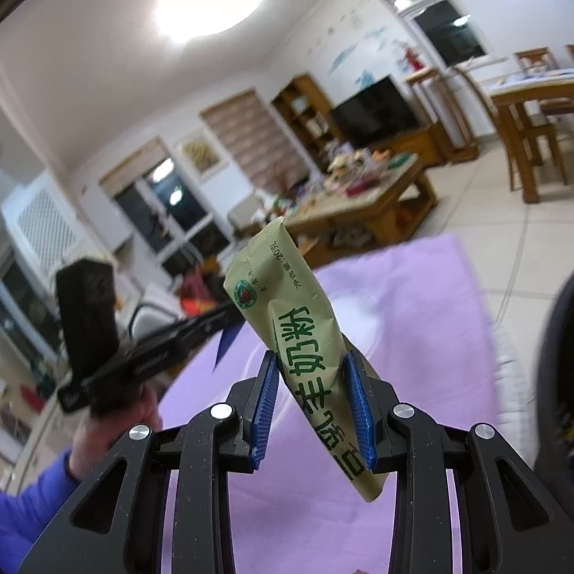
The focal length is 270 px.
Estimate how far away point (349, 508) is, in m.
0.160
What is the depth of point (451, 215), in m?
1.774
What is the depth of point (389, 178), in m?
1.775
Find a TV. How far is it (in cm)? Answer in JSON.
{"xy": [376, 114], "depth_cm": 282.4}
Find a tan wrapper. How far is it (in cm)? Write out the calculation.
Pixel: (270, 281)
Opposite edges: (285, 382), (345, 348)
Size in pixels = sqrt((345 - 285)^2 + (382 - 348)^2) = 69 px
Actual size ≈ 3.1 cm
Depth = focal length * actual size / size in pixels = 270 * 3.1 / 69 = 12.1 cm
